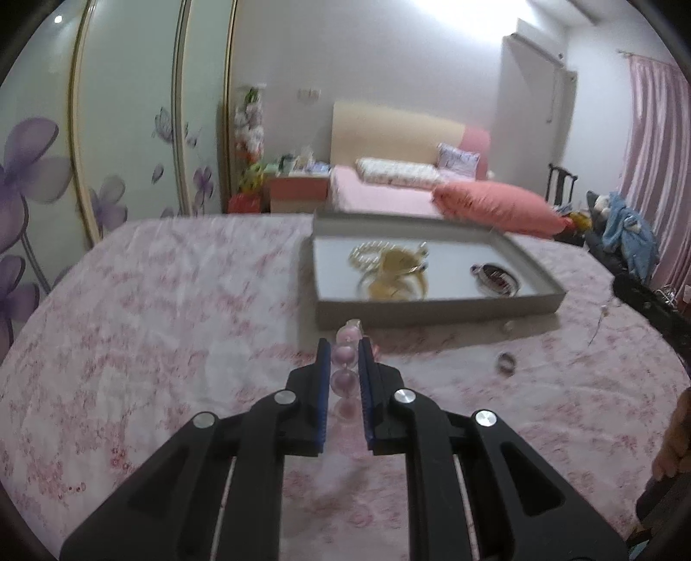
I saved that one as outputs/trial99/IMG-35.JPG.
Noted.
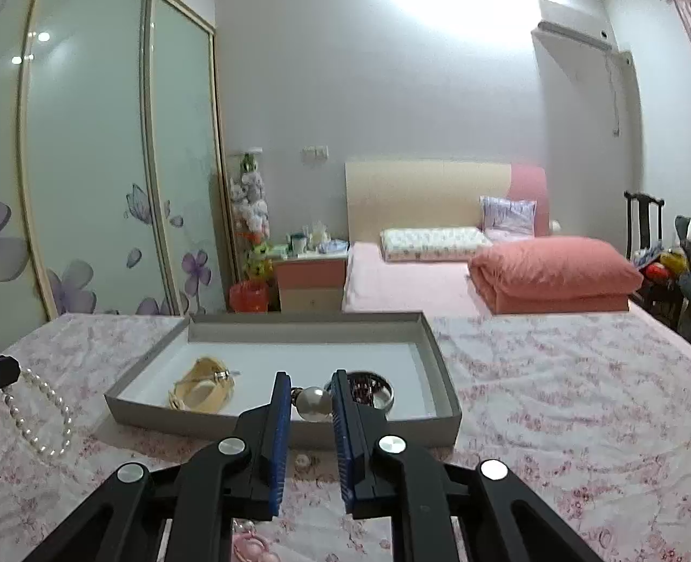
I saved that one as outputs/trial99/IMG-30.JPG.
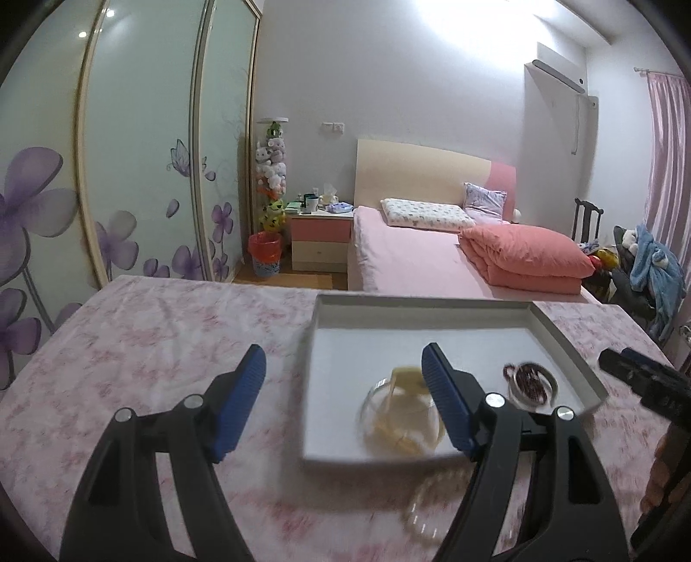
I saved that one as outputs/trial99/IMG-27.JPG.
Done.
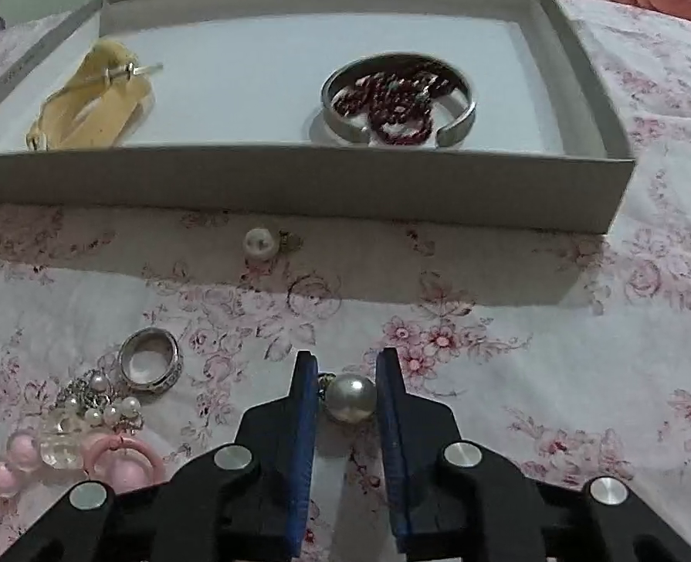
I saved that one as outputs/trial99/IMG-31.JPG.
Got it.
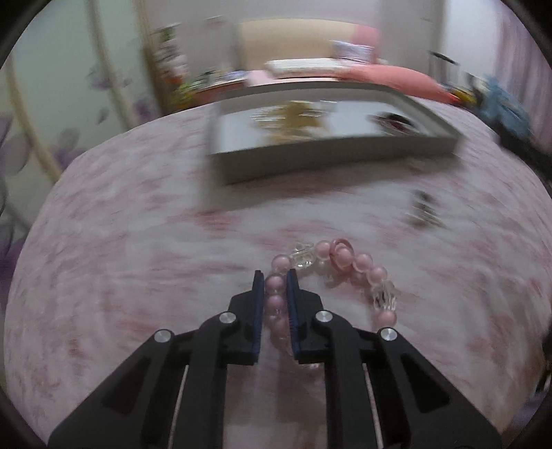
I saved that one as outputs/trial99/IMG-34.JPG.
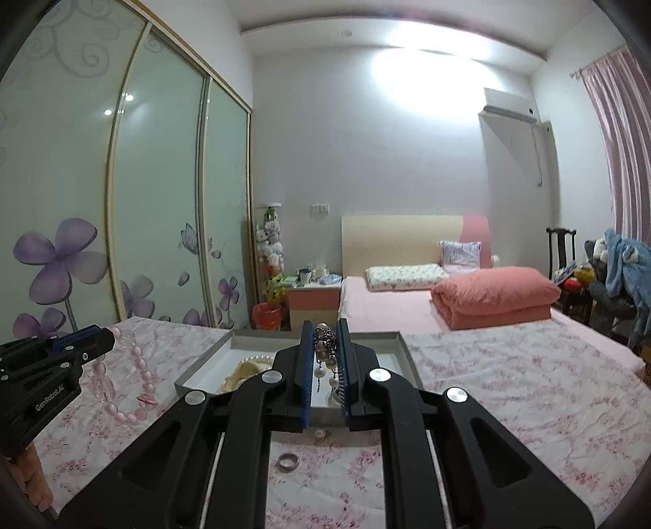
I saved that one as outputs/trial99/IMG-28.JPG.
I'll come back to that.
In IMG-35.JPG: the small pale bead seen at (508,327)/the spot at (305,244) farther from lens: the spot at (305,244)
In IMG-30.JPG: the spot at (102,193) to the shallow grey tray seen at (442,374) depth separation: 77.3cm
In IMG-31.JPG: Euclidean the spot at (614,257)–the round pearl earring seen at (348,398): 10.4cm
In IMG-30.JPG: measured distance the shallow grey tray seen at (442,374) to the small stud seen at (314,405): 21.7cm
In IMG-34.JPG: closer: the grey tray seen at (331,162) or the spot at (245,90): the grey tray seen at (331,162)
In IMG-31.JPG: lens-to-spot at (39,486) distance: 11.5cm
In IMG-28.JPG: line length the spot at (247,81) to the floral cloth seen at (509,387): 292.2cm
